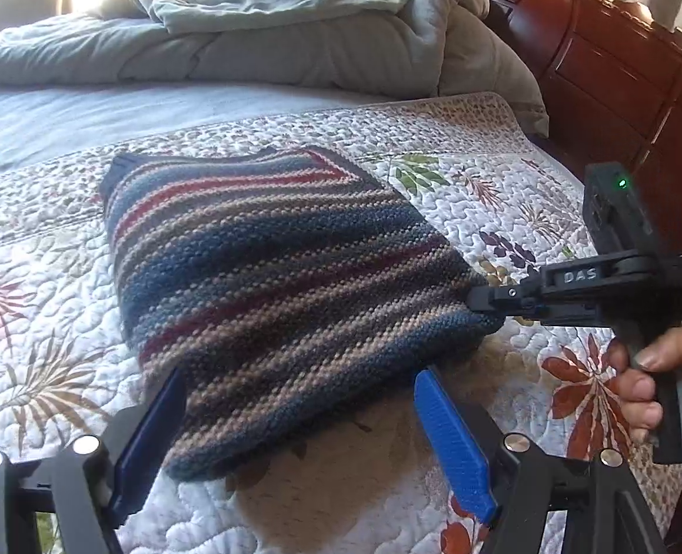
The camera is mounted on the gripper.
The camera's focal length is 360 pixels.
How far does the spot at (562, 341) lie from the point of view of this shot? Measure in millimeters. It's 321 mm away.
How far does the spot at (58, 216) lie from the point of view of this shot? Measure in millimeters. It's 282 mm away.
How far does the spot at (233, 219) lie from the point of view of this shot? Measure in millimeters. It's 200 mm away.
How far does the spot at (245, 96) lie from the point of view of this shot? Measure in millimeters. It's 548 mm away.
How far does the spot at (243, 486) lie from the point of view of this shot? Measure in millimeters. It's 178 mm away.
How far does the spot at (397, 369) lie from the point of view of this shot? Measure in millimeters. It's 210 mm away.
